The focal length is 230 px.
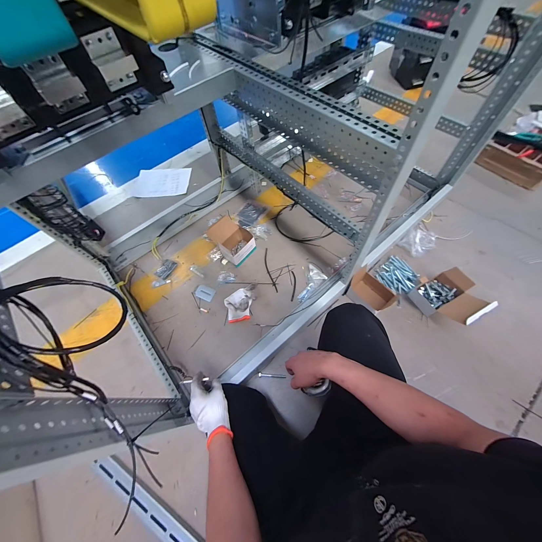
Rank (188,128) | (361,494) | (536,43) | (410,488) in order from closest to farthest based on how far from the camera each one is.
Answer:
(410,488) < (361,494) < (536,43) < (188,128)

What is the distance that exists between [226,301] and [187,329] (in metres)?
0.18

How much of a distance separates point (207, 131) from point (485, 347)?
1312 millimetres

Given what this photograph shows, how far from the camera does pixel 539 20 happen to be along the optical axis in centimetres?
65.1

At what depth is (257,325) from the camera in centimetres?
87.2

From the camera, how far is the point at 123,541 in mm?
634

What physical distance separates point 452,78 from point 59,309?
1296 millimetres

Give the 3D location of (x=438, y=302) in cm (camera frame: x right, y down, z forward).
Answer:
(61.6, 11.6, 86.2)

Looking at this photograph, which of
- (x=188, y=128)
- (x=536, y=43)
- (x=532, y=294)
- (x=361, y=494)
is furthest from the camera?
(x=188, y=128)

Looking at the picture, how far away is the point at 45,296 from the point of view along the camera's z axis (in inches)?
34.81

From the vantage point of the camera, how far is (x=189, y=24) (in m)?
0.19

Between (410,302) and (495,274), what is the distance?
41.4 centimetres

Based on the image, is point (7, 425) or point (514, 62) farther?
point (514, 62)

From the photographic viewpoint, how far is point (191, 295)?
3.129 feet

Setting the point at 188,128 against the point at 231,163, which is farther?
the point at 188,128

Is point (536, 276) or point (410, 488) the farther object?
point (536, 276)

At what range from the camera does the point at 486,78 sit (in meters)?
0.77

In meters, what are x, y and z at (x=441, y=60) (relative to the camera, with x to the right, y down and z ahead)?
(0.212, -0.262, 0.291)

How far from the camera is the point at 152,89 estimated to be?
0.47 metres

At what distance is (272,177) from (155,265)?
2.046 ft

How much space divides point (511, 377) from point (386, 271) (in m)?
0.51

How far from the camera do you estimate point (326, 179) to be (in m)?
1.24

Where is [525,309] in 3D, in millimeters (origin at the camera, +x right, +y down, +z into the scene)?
(975, 146, 899)
